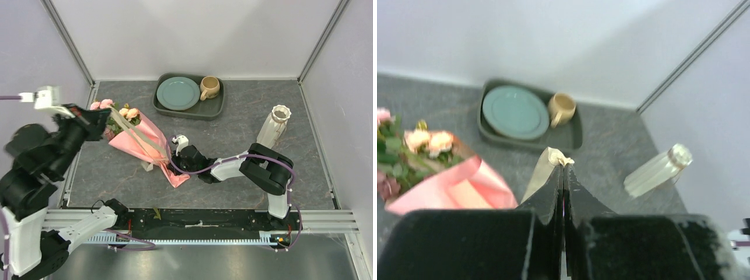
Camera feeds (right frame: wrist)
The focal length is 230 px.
Input: Please report the distance between the lens and the spot at (450, 65). Measure in centimetres.
Output: 71.9
Input: Depth to the spot at (739, 16), please. Measure in centimetres.
Output: 80.4
Input: Tell me how far into the scene the spot at (701, 63) sits, measured from the camera. Measure in centimetres.
Output: 91.8
Input: What is the distance between the spot at (701, 63) and the spot at (739, 16), measured point to point, in centimetres?
Output: 18.4
Input: Please estimate how far the spot at (702, 34) lies from the spot at (450, 65). Measure in centimetres.
Output: 91.3
Input: Range to the spot at (560, 25), in centimetres?
Output: 70.1
Input: Give me the range from the camera to the spot at (702, 34). Measure in centimetres.
Output: 86.4
